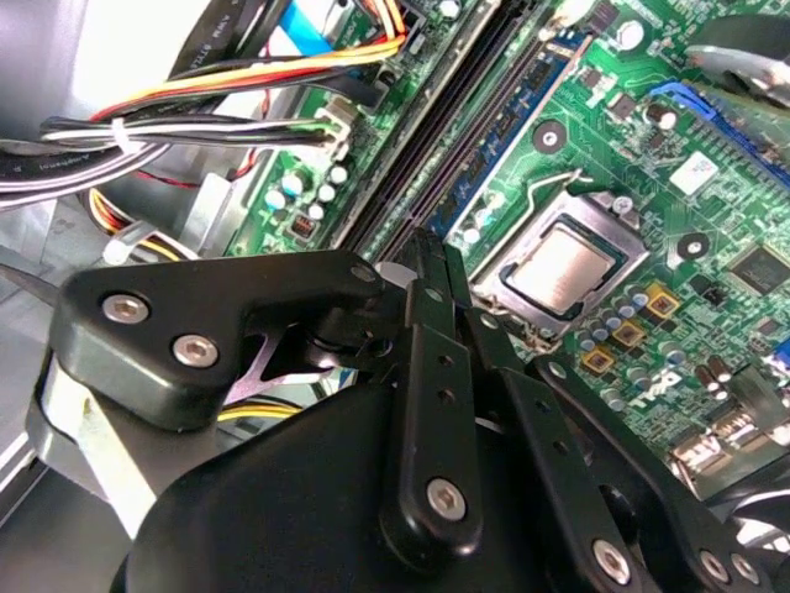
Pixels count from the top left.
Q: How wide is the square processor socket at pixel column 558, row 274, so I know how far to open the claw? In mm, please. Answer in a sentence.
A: The square processor socket at pixel column 558, row 274 measures 33 mm across.
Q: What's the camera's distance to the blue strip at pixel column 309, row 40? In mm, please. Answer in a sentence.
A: The blue strip at pixel column 309, row 40 sits 129 mm from the camera.
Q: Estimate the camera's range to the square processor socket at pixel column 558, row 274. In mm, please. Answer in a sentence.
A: The depth of the square processor socket at pixel column 558, row 274 is 197 mm.
